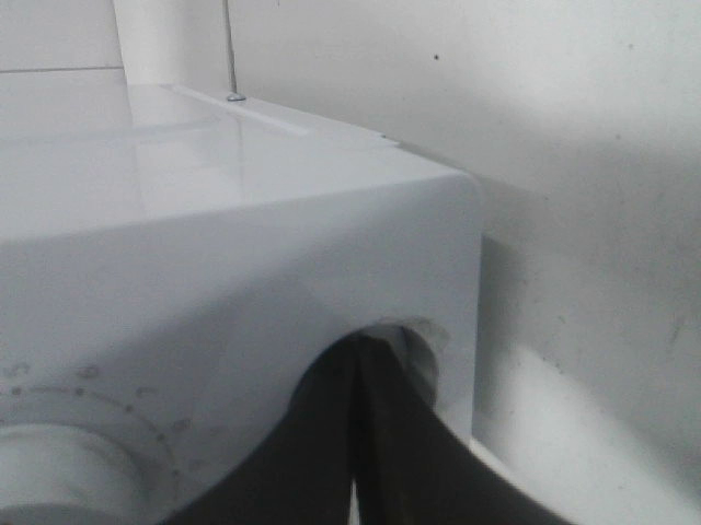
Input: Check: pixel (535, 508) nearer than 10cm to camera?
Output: Yes.
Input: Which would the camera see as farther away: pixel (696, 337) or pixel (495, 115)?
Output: Pixel (495, 115).
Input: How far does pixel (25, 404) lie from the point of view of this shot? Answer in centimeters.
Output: 8.3cm.
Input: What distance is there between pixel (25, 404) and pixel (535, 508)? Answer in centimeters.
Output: 7.3cm.
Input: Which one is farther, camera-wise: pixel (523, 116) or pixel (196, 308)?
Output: Pixel (523, 116).
